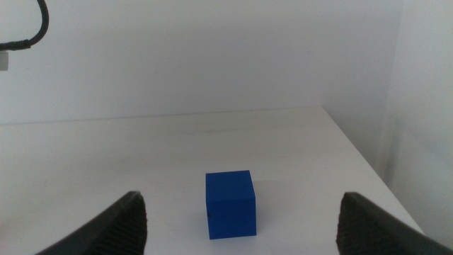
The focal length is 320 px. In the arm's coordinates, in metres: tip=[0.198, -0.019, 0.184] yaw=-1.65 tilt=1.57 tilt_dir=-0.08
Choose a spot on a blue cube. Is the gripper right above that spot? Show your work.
Blue cube: at (230, 202)
Spot straight below the gripper: below the picture
Gap right in the picture ≈ -0.009 m
Gap up in the picture ≈ 0.169 m
Picture right, in the arm's axes = (cos(yaw), sin(yaw)) = (cos(-1.65), sin(-1.65)) = (-0.079, -0.997)
Picture up, in the arm's axes = (-sin(yaw), cos(yaw)) = (0.997, -0.079)
Move = gap right × picture right + gap up × picture up = -0.009 × (-0.079, -0.997) + 0.169 × (0.997, -0.079) = (0.169, -0.004) m
New position = tip + move = (0.198, -0.019) + (0.169, -0.004) = (0.367, -0.023) m
Distance to move = √(0.169² + (-0.004)²) = 0.169 m
Lined up (within 0.02 m)? 0.169 ≥ 0.02, so no
